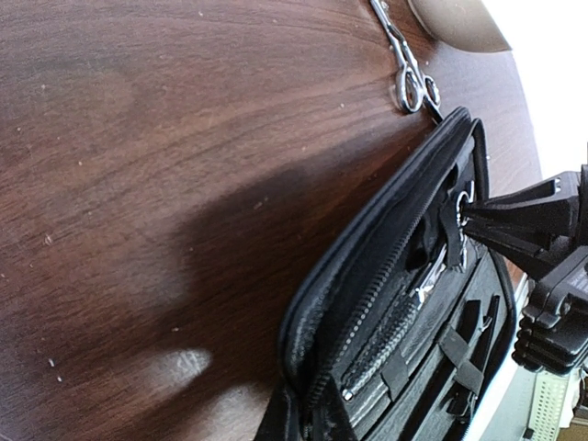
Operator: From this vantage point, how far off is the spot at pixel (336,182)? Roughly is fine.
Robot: about 5 in
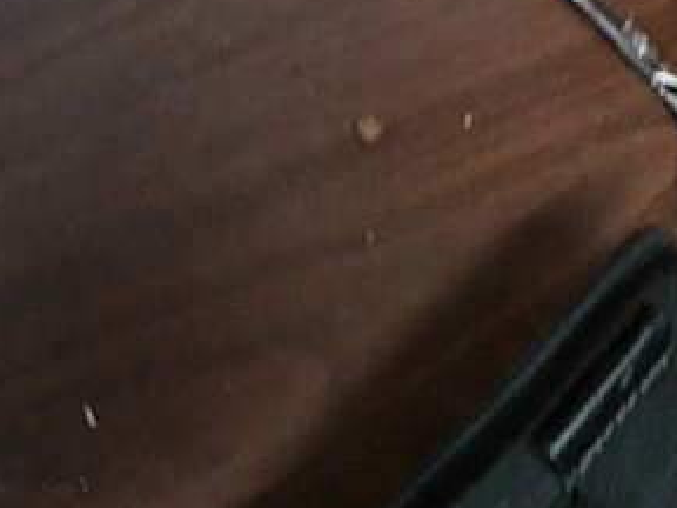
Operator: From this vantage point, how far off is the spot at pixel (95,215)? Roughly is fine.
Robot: about 10 in
